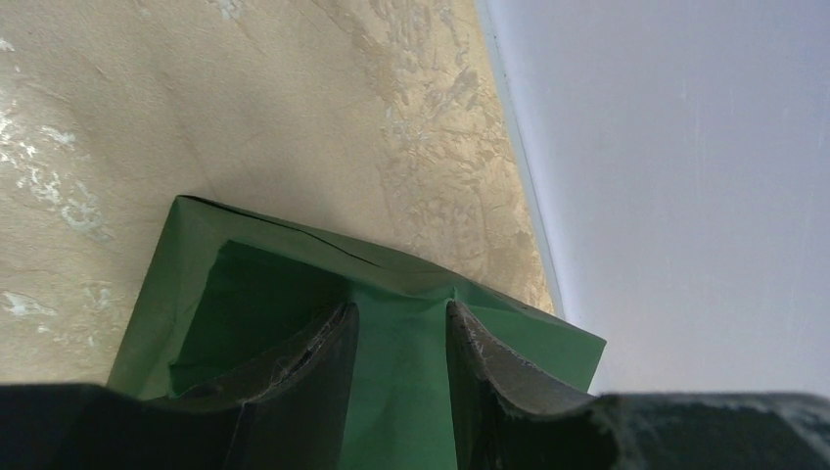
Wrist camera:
[INFO] end effector lateral offset to the green paper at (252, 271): Left 4.8 centimetres.
